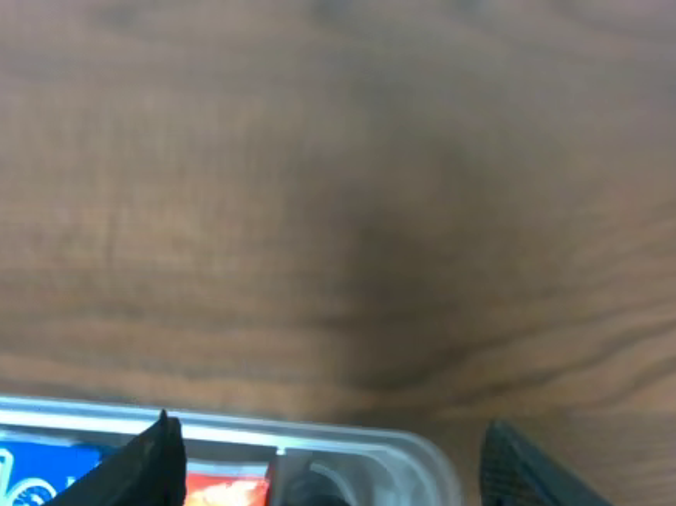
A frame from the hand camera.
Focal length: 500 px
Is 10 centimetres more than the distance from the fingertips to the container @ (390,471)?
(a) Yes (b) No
(a)
